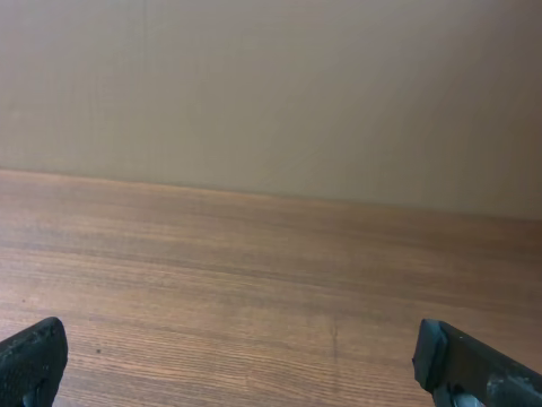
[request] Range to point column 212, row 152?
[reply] 24.1 in.
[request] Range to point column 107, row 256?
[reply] 17.0 in.
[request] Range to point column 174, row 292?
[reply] 15.2 in.
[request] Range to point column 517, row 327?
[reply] 15.5 in.
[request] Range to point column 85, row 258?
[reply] 16.6 in.
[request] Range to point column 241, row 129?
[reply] 23.4 in.
